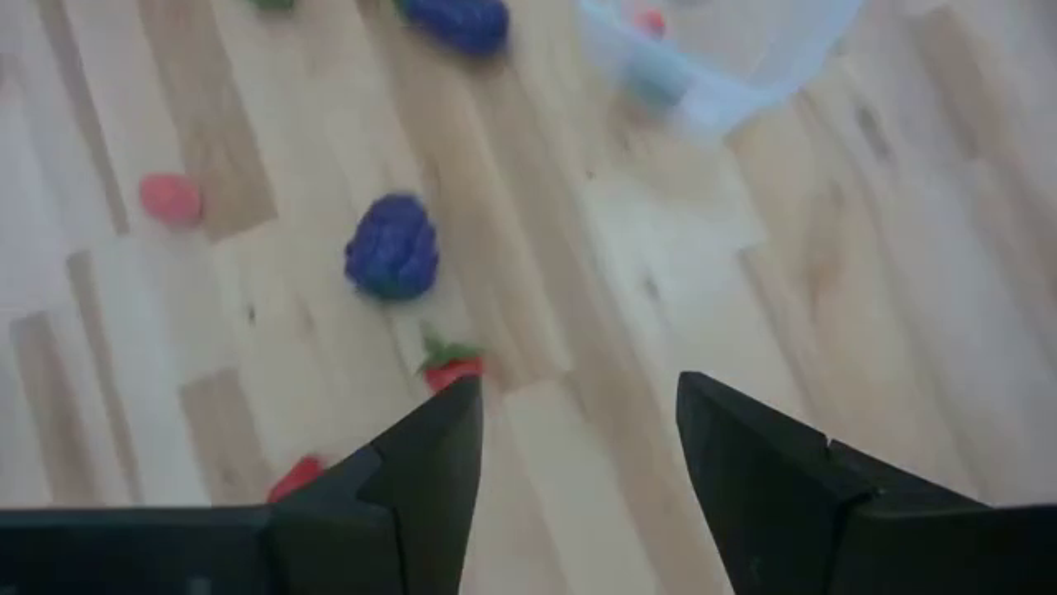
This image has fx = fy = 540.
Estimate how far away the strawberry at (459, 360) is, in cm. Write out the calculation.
Physical span ≈ 3.0 cm
Endpoints: (427, 358), (482, 362)
Span in the image = sqrt((482 - 427)^2 + (362 - 358)^2) = 55 px
Distance = focal length * physical span / span in the image = 540 * 3.0 / 55 = 29.5 cm
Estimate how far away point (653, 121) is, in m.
0.321
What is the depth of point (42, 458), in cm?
31.3
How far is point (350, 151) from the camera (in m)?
0.327
